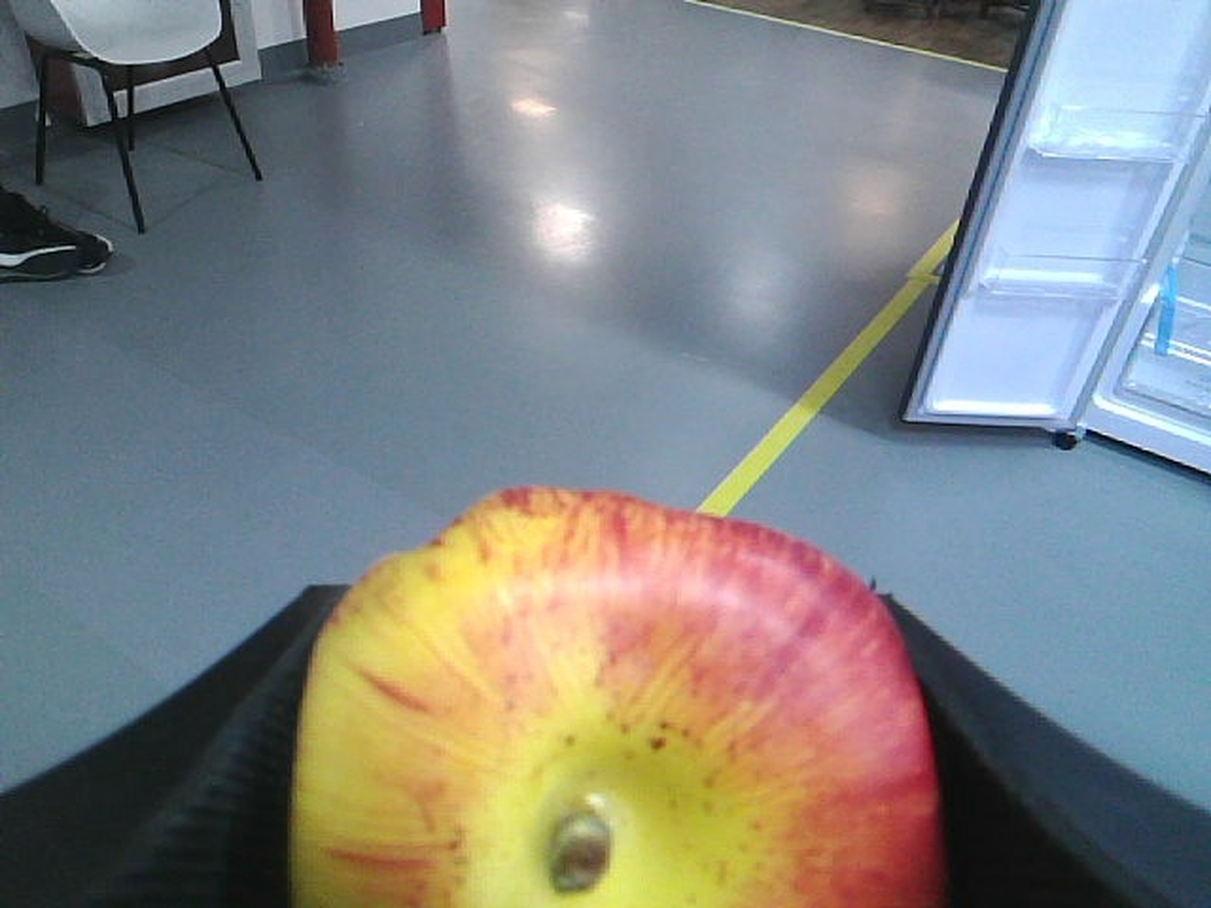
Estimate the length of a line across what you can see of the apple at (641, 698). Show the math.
Physical span ≈ 5.9 cm
Edges: (305, 698), (920, 698)
Span in the image = 920 - 305 = 615 px
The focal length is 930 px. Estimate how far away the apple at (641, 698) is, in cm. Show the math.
Depth = focal length × physical span / span in the image = 930 × 5.9 / 615 = 8.9 cm
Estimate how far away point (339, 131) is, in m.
3.28
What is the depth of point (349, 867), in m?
0.08
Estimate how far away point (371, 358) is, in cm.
216.4
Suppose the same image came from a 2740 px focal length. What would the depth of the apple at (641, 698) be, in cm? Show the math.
Depth = focal length × physical span / span in the image = 2740 × 5.9 / 615 = 26.3 cm
